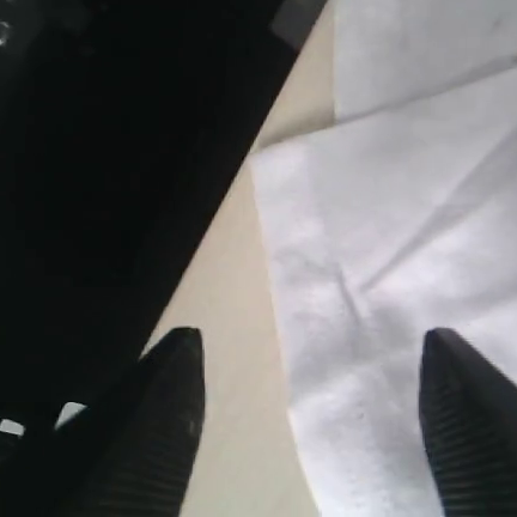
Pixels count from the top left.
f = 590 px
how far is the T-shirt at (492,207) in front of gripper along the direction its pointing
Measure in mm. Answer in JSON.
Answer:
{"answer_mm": 51}
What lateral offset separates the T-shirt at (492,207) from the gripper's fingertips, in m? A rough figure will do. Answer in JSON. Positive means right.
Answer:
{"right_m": 0.05}
